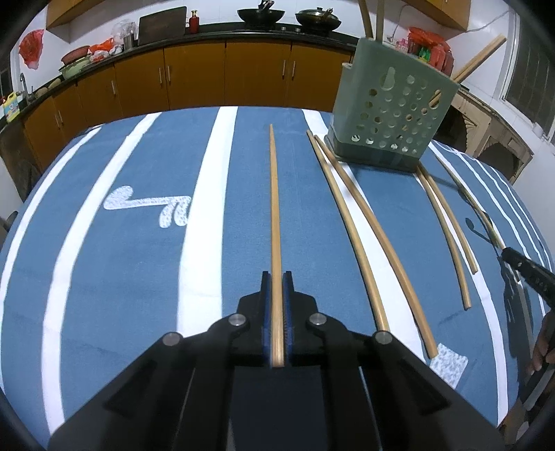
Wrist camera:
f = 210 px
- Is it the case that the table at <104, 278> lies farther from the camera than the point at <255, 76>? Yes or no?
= no
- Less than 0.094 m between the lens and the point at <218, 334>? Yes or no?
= yes
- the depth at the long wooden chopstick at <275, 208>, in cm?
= 17.4
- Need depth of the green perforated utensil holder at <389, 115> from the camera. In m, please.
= 0.181
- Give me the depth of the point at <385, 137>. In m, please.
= 0.207
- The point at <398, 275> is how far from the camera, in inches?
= 5.6
